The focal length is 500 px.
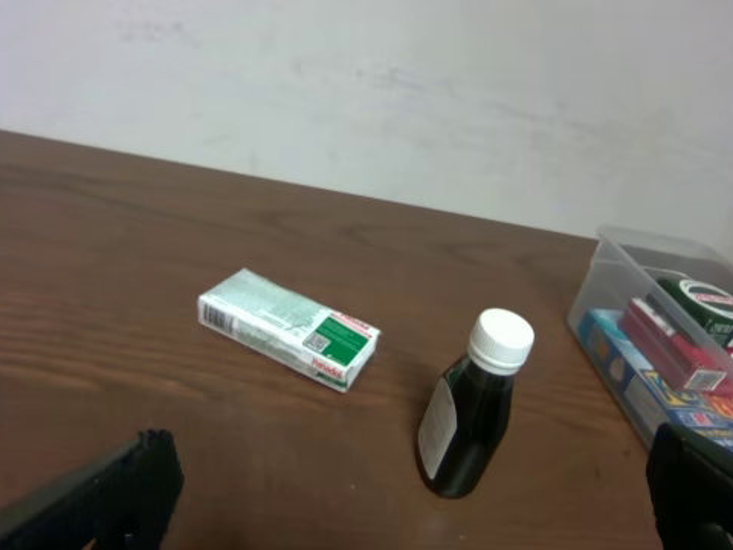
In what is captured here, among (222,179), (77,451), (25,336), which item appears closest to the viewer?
(77,451)

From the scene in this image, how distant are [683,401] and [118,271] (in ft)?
1.42

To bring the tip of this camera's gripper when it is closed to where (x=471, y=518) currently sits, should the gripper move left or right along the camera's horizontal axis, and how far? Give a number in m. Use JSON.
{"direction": "right", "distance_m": 0.054}

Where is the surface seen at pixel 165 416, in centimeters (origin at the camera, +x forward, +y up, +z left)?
(29.8, -8.3, 11.7)

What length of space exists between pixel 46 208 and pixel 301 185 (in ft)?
0.85

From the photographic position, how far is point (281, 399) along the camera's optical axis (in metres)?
0.33

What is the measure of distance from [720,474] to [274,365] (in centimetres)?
30.5

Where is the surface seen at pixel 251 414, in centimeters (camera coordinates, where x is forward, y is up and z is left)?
(31.1, -8.6, 7.0)

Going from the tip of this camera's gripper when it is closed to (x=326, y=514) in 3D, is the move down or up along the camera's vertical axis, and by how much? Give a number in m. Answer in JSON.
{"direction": "down", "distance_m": 0.093}

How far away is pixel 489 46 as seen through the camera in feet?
1.72

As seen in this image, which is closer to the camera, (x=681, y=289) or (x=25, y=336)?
(x=25, y=336)

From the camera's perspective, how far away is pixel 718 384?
11.71 inches

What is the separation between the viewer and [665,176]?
61.6cm

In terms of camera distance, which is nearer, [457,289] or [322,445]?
[322,445]

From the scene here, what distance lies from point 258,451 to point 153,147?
0.42 meters

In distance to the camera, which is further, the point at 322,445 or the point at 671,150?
the point at 671,150

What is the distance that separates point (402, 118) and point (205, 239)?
0.26 meters

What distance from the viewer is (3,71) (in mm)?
532

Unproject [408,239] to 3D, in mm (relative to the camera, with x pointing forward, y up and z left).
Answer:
(552, 40, -47)

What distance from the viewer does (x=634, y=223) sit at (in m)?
0.66

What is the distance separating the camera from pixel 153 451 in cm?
9.0

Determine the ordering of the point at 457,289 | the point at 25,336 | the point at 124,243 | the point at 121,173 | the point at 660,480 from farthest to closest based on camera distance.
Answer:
the point at 121,173 → the point at 457,289 → the point at 124,243 → the point at 25,336 → the point at 660,480

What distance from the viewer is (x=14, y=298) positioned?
35.5cm

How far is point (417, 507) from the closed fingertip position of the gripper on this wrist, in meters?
0.21

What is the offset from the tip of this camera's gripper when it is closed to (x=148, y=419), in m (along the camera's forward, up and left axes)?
(0.200, -0.050, 0.131)

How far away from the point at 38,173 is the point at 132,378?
1.006ft

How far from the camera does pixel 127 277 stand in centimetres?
40.0
